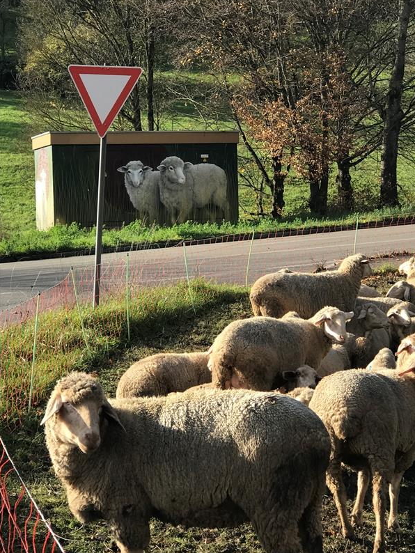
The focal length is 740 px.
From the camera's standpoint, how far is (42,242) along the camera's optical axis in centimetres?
1855

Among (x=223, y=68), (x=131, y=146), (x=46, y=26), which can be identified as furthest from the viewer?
(x=46, y=26)

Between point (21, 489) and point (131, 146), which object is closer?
point (21, 489)

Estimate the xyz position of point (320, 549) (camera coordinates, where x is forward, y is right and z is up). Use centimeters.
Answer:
(486, 75, -180)

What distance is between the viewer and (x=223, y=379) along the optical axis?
7.06 m

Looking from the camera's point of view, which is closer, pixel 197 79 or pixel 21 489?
pixel 21 489

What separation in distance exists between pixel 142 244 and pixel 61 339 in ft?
28.6

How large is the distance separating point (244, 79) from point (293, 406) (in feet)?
72.7

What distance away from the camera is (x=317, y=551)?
4853mm

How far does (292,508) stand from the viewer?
4.66m

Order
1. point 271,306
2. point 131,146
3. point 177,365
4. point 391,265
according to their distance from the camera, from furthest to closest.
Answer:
point 131,146
point 391,265
point 271,306
point 177,365

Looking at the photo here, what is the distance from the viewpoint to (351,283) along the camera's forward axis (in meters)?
10.4

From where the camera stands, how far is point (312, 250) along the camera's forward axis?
1548 centimetres

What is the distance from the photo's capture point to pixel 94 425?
15.7ft

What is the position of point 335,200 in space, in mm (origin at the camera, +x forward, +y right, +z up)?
(26841, 4685, 2755)

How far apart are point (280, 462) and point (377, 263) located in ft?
32.5

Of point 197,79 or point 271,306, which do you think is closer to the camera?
point 271,306

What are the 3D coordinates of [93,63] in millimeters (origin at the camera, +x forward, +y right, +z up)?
(29664, -4589, 8603)

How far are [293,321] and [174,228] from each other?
39.1 feet

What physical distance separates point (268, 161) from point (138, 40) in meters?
7.51

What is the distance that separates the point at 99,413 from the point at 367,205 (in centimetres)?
2177

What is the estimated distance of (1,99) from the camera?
46.1 metres

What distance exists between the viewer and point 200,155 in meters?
21.9
